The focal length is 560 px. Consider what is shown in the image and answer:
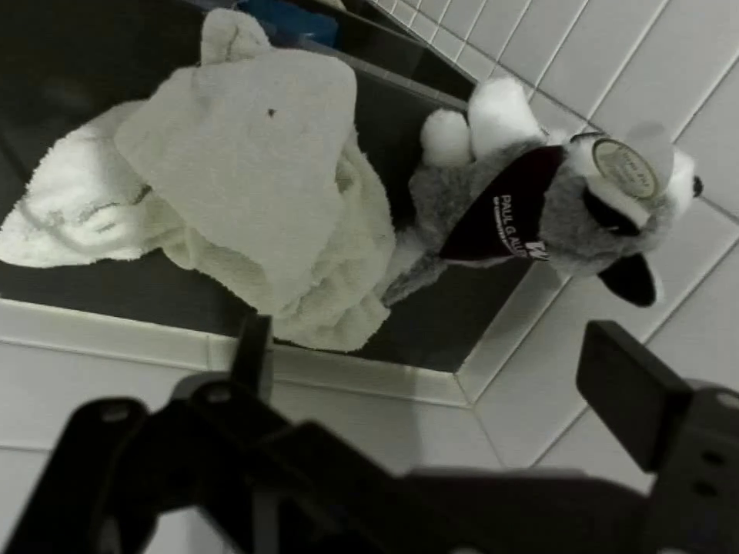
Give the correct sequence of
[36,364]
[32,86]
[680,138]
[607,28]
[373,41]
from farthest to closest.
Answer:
1. [373,41]
2. [607,28]
3. [680,138]
4. [36,364]
5. [32,86]

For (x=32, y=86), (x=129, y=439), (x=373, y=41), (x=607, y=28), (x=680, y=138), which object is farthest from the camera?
(x=373, y=41)

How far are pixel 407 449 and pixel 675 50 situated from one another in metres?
0.315

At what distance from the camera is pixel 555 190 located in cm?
28.7

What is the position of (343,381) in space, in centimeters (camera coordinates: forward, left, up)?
(42.6, 2.0, -7.9)

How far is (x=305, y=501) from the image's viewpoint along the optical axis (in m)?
0.082

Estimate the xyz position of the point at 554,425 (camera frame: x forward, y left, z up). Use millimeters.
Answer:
(413, -131, -105)

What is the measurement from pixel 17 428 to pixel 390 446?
0.757 ft

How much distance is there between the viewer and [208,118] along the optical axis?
9.63 inches

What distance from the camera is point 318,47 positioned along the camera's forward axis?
0.322 metres

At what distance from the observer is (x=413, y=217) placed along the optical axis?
1.229ft

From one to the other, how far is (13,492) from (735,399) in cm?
28.3

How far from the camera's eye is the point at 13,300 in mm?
338

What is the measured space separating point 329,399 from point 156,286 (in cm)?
14.4

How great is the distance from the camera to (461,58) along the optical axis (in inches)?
23.72

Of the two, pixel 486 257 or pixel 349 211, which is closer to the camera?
pixel 349 211

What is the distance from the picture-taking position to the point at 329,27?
0.574 m

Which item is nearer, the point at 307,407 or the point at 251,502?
the point at 251,502

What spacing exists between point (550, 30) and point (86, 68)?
0.371 metres

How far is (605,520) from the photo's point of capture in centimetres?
8.8

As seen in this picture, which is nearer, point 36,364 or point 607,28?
point 36,364

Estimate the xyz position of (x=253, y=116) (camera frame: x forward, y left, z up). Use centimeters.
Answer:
(25.3, 5.3, 7.3)
